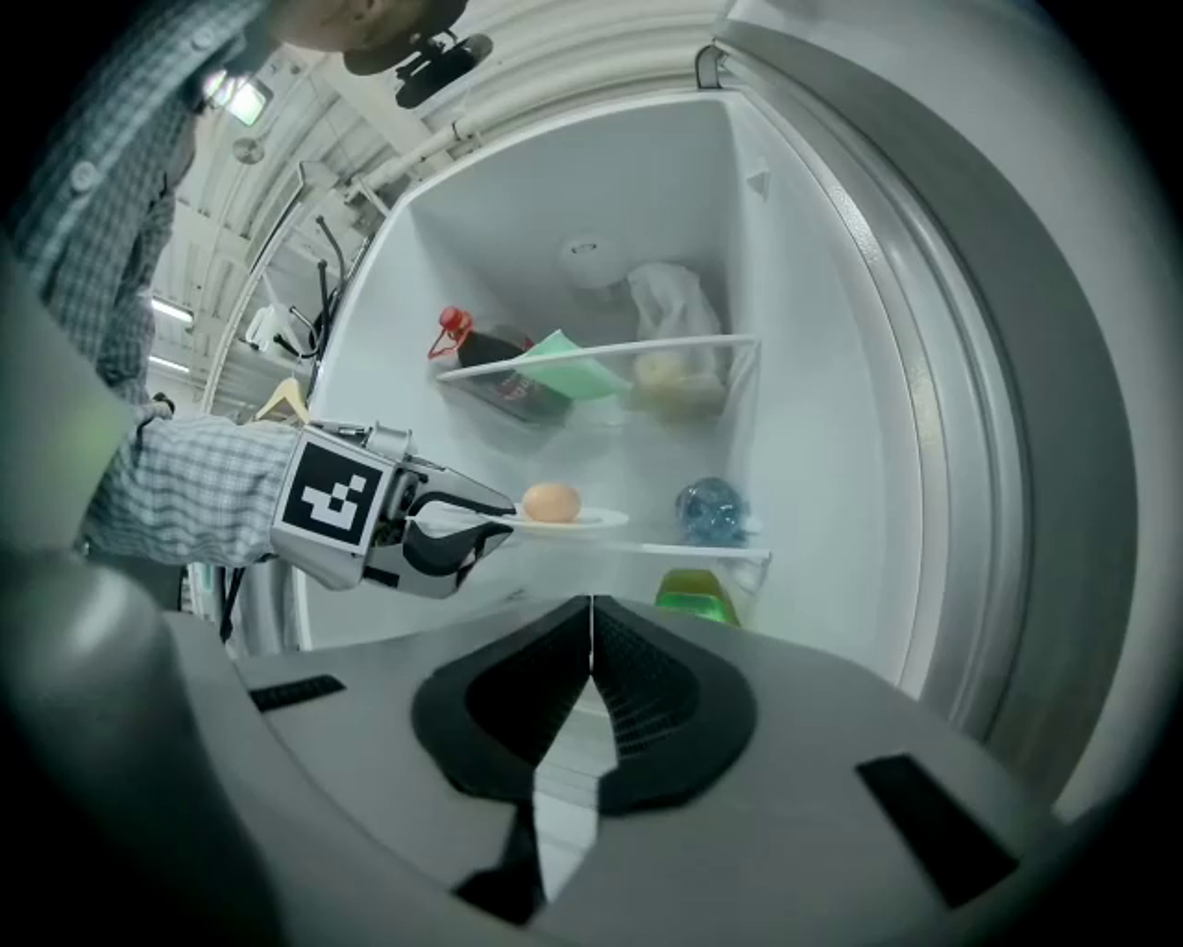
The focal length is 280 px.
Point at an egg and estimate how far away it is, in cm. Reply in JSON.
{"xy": [548, 502], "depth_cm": 26.4}
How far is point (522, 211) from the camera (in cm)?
30.0
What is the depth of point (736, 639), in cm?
7.1
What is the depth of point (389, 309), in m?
0.28
